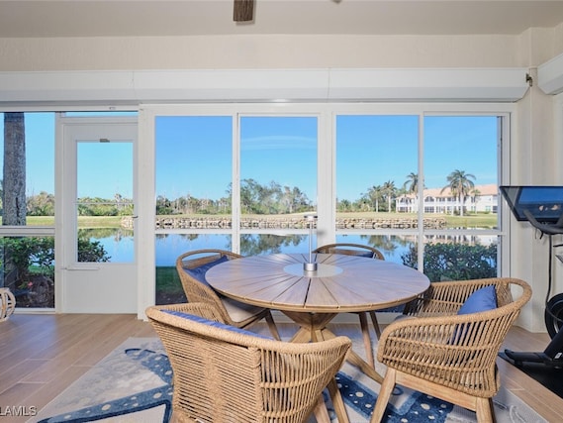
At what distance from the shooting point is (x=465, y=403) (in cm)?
125

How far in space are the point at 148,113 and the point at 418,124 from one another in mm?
2938

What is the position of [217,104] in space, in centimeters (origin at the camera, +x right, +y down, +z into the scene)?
(-70, -116, 312)

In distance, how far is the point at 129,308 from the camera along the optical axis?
3363 mm

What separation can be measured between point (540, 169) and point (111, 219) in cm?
469

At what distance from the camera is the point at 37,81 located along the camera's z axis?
3.00 m

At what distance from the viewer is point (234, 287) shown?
150cm

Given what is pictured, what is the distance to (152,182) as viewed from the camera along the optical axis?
3169mm

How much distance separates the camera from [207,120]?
126 inches

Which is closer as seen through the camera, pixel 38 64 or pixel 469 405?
pixel 469 405

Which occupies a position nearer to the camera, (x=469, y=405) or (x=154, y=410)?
(x=469, y=405)

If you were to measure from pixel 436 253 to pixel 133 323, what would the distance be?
11.2 ft

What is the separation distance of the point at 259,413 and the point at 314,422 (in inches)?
35.2

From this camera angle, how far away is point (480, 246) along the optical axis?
3.18 meters

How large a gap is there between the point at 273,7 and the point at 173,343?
9.06ft

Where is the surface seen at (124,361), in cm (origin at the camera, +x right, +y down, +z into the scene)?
(-125, 119, 229)

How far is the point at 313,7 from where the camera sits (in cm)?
256

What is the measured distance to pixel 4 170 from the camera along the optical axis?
342 cm

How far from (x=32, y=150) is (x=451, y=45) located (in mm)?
4855

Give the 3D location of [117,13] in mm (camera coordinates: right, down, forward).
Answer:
(-1515, -1827, 2664)

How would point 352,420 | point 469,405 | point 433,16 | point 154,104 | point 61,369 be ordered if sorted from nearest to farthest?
point 469,405 → point 352,420 → point 61,369 → point 433,16 → point 154,104

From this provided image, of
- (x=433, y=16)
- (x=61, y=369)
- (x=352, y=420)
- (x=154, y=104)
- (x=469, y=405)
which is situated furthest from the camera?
(x=154, y=104)

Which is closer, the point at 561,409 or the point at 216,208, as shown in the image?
the point at 561,409
